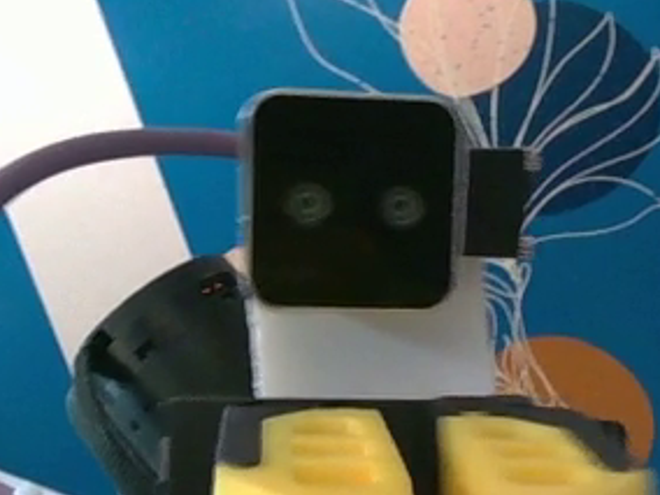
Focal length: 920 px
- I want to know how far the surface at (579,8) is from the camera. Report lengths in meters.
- 0.69 m
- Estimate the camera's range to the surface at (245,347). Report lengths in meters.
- 0.26 m
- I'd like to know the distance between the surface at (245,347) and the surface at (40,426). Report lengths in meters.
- 0.55 m
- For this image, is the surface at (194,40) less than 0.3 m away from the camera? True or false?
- False
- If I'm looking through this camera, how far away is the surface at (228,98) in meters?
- 0.72 m
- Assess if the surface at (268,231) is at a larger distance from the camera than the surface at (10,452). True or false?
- False
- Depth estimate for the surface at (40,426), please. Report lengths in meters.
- 0.75 m
